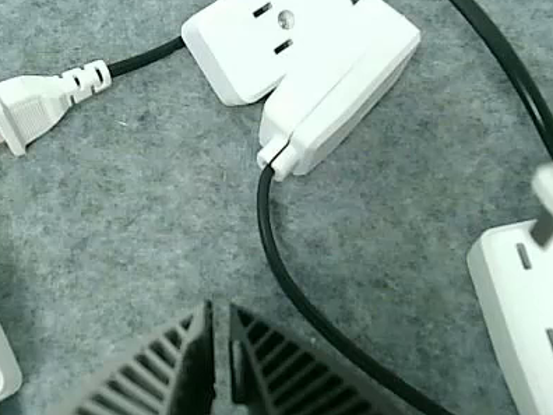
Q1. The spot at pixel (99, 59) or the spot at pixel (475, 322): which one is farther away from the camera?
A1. the spot at pixel (99, 59)

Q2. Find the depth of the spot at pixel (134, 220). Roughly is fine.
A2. 19 centimetres

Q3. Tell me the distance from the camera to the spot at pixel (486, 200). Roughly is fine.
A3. 19 centimetres

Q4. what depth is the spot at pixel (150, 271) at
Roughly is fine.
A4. 18 centimetres

